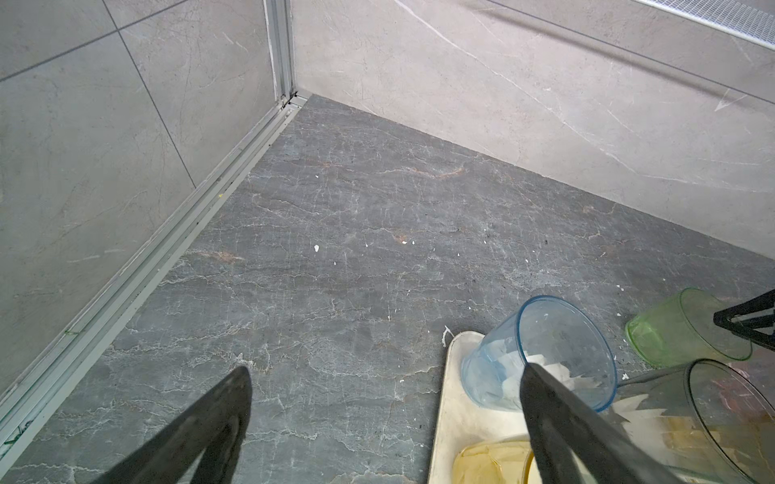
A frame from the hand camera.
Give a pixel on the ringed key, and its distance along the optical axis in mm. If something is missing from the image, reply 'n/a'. n/a
Where in the image do you see the tray, and how far from the camera (in mm)? If something is missing from the image, reply 'n/a'. (457, 402), 307 millimeters
